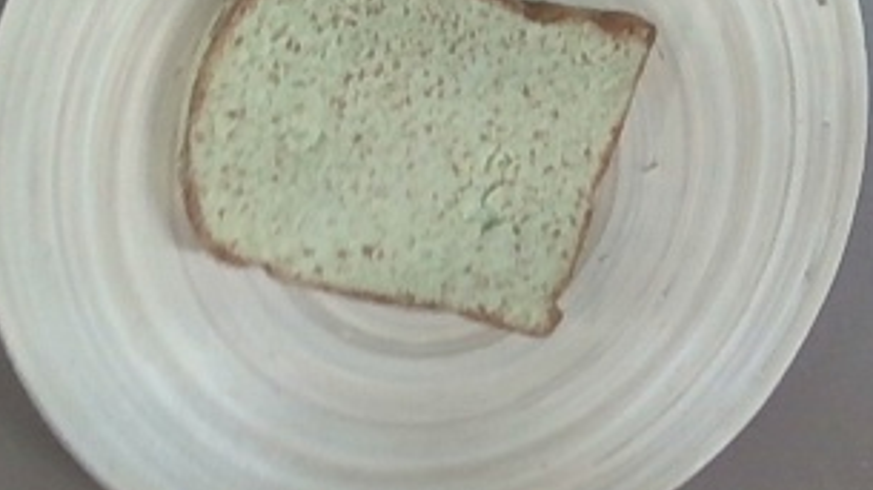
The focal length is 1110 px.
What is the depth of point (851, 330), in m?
0.495
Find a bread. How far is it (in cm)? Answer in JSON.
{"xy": [402, 130], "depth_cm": 36.1}
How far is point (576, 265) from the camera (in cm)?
42.3
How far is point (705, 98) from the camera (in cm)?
40.3
